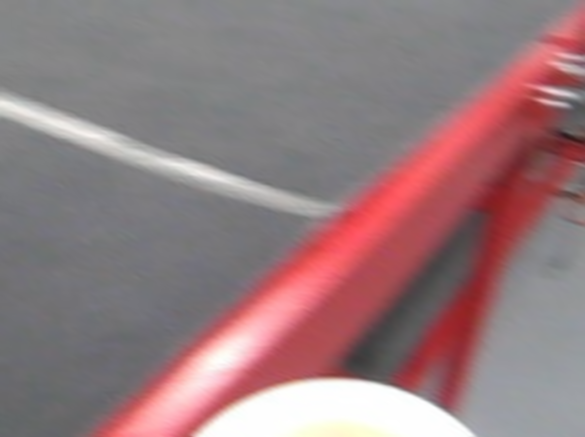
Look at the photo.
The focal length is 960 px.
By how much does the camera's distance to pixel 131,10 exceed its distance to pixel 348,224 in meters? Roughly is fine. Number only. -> 0.40
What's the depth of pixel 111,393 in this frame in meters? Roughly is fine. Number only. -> 0.48
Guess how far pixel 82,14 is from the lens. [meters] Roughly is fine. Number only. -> 1.02
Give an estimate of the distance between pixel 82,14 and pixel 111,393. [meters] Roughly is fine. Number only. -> 0.63
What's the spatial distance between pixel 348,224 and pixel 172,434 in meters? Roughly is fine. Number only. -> 0.24
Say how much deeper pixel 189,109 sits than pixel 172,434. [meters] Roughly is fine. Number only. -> 0.37
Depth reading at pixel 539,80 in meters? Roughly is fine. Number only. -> 1.21
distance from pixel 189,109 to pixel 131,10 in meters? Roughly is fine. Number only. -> 0.29
